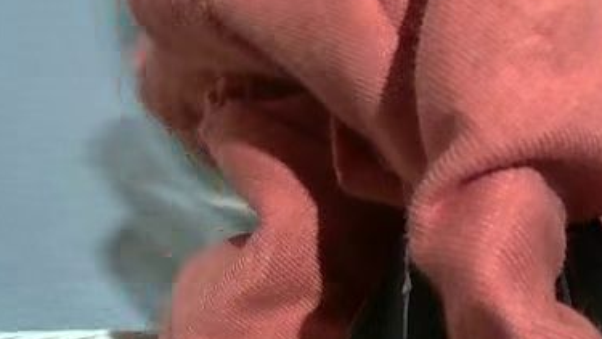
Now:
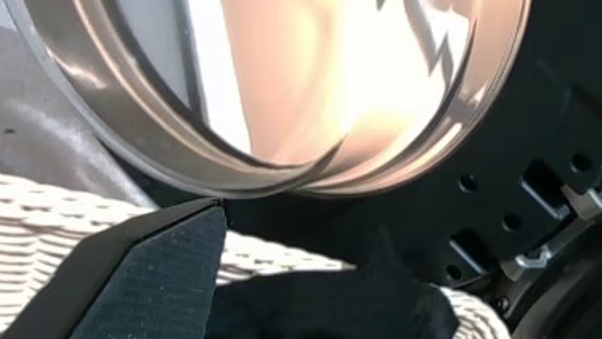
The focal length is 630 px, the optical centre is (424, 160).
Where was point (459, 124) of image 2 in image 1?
hidden
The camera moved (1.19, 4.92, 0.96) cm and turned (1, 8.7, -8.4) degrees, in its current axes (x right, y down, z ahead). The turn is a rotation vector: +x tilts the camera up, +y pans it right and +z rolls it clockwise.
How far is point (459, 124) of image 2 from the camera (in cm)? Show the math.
Same point in image 1: hidden, so can't triangulate
Estimated depth ≈ 31.6 cm
